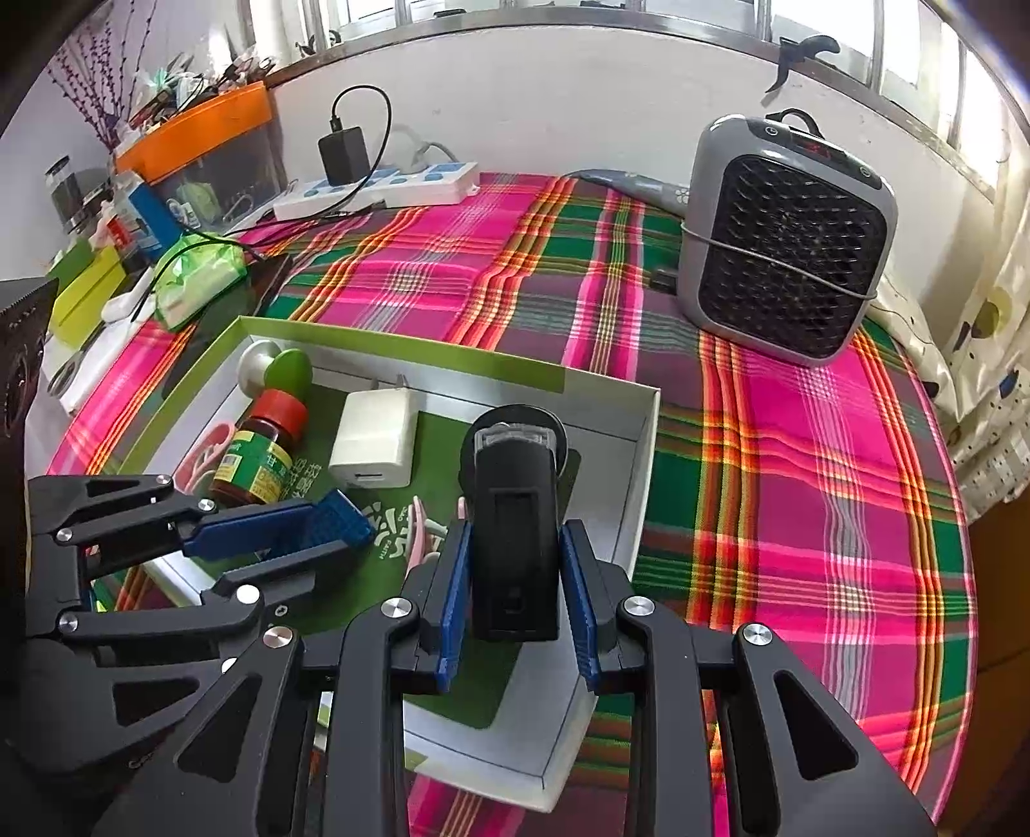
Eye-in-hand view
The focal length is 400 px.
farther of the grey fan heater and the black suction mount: the grey fan heater
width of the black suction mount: 0.025 m
